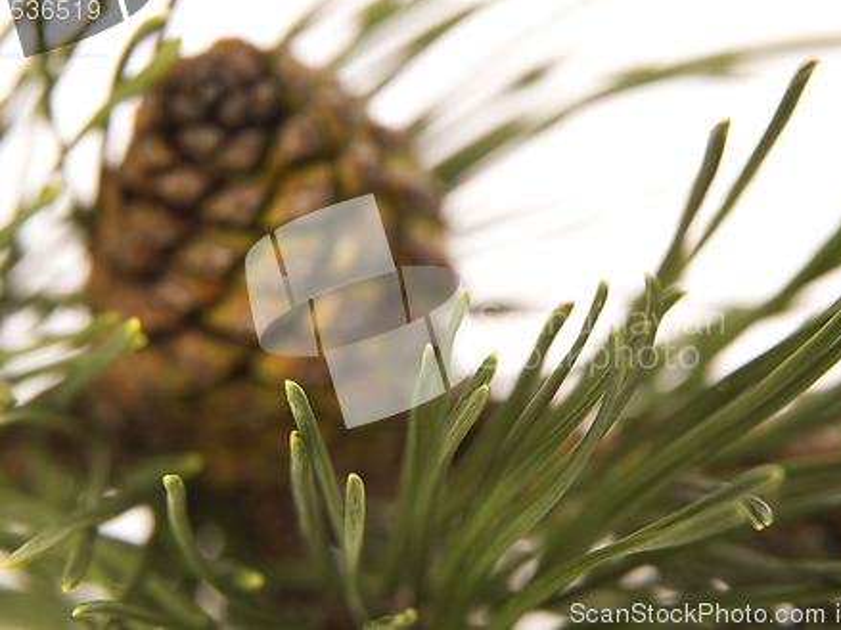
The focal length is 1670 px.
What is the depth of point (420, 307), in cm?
17.9
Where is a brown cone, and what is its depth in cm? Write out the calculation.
Location: (198, 247)
Edge pixels: (217, 500), (259, 52)
Size in pixels = √((259 - 217)² + (500 - 52)²) = 450 px
Actual size ≈ 5.0 cm
Distance = focal length · actual size / size in pixels = 1670 · 5.0 / 450 = 18.6 cm
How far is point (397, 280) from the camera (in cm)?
18.0
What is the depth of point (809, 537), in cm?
19.9
